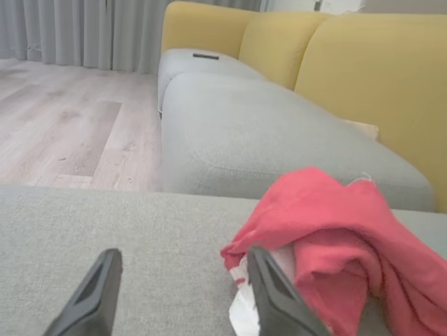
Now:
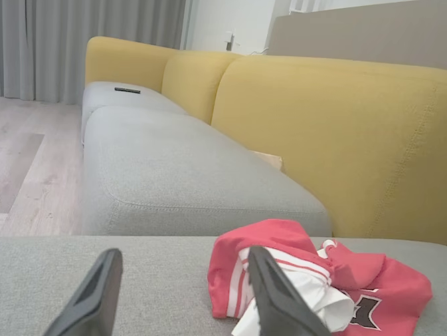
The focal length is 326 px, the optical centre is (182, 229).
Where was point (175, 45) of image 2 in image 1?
[255, 7]
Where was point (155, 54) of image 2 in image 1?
[234, 17]
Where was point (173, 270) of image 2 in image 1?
hidden
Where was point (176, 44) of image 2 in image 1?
[256, 6]
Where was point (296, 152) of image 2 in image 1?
[396, 121]
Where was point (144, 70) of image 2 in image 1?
[221, 35]
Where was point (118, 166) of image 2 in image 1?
[205, 130]
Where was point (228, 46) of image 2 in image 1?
[316, 6]
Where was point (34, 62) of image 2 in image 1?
[112, 30]
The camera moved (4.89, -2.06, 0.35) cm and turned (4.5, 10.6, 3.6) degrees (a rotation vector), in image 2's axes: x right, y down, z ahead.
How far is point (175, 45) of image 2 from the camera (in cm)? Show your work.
Match in image 1: (255, 7)
Lens distortion: small
Corrected for the turn = (255, 7) rotated by (-4.5, -10.6, -3.6) degrees = (179, 44)
Disparity in x = 179 - 175 = 4 px, too small to triangulate
Depth ≈ 339.6 cm
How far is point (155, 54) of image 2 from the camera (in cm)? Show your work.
Match in image 1: (234, 17)
Lens distortion: small
Corrected for the turn = (234, 17) rotated by (-4.5, -10.6, -3.6) degrees = (160, 52)
Disparity in x = 160 - 155 = 5 px, too small to triangulate
Depth ≈ 256.1 cm
